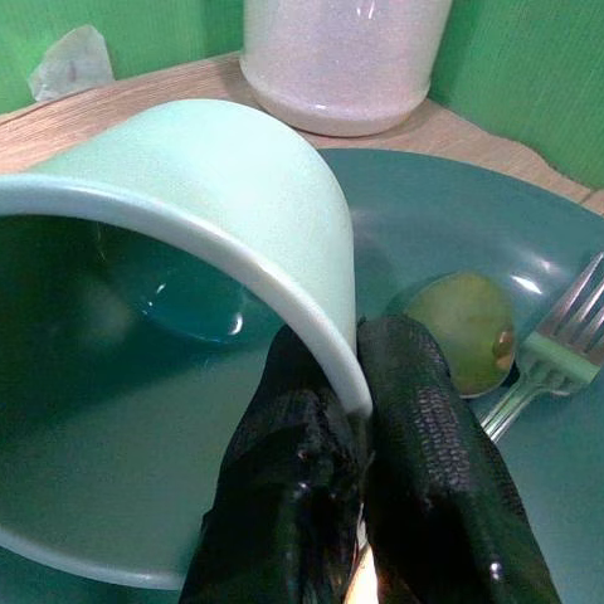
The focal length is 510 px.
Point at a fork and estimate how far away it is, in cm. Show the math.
Pixel: (561, 357)
Edges: (536, 328), (593, 377)
Size in the image = sqrt((593 - 536)^2 + (377 - 328)^2) = 75 px
True size: about 2.2 cm
Distance from the camera = focal length * true size / size in the image = 510 * 2.2 / 75 = 15.0 cm
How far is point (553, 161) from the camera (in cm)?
25.4
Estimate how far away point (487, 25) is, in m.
0.247
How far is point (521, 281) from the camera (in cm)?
18.0
